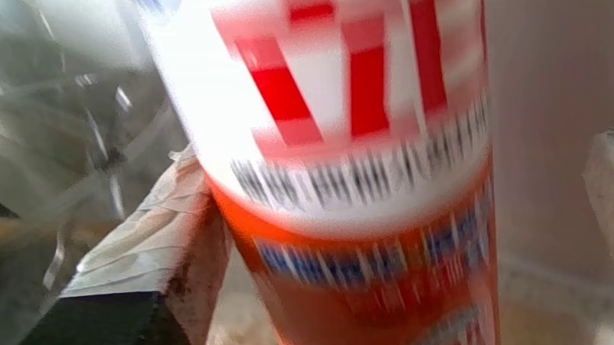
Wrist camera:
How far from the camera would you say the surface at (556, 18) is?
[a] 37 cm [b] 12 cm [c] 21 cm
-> [b]
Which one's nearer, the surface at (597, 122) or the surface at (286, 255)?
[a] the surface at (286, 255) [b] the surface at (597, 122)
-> [a]
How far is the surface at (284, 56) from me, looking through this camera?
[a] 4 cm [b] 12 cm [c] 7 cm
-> [c]
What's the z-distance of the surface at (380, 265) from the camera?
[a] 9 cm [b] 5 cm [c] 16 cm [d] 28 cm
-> [a]
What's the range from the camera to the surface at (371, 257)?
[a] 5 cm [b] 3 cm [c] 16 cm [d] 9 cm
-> [d]
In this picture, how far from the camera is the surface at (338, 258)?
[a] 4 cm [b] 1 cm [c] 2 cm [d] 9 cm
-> [d]
